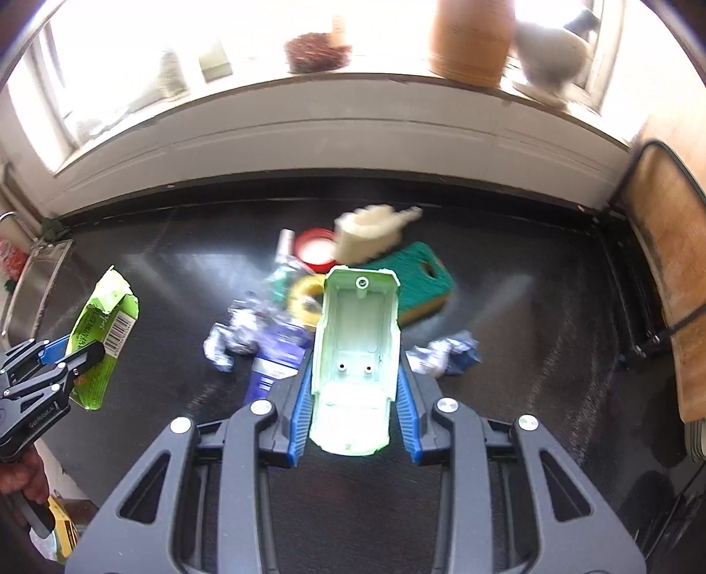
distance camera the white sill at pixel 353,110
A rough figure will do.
Around 10in.

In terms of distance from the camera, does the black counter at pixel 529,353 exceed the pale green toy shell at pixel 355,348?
yes

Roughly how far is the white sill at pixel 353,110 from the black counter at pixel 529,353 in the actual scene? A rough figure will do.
~13in

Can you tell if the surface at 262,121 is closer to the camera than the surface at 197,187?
yes

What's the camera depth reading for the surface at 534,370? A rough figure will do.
Somewhere near 9in.

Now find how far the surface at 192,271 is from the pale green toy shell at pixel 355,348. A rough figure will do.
It comes to 12in.

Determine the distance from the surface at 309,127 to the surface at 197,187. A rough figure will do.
8in or so.

